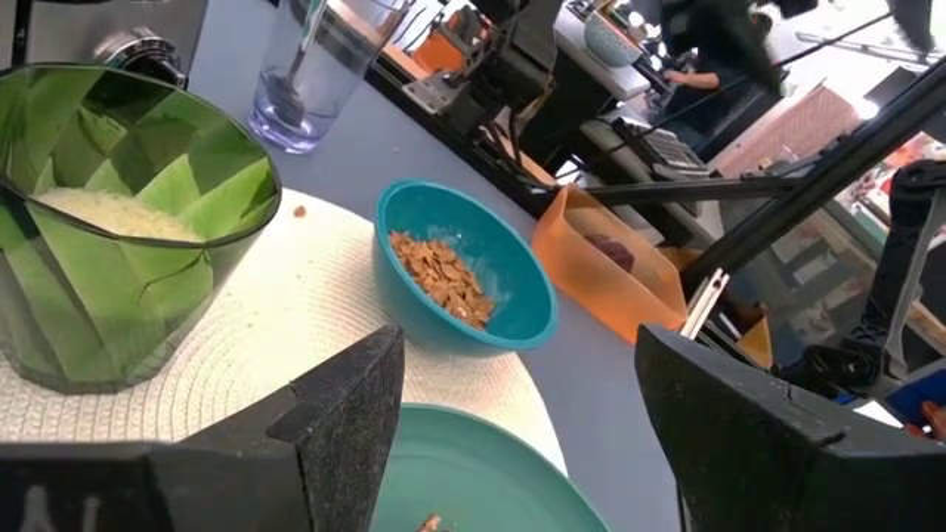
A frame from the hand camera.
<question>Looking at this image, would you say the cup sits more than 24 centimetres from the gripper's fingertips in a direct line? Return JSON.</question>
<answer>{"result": true}</answer>
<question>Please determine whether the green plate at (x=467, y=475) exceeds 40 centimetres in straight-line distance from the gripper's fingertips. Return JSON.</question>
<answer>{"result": false}</answer>
